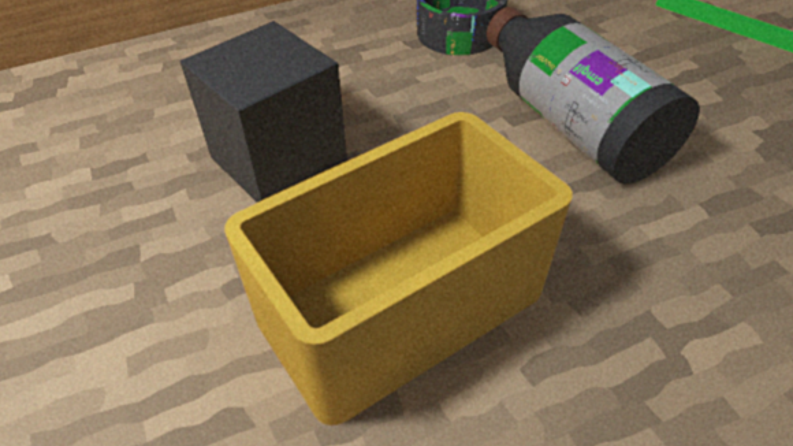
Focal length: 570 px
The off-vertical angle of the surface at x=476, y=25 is 1 deg.
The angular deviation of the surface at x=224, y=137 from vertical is 0 deg.
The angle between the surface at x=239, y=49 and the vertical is 90 deg.
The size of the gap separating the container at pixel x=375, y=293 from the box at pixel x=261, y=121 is 6.8 cm.
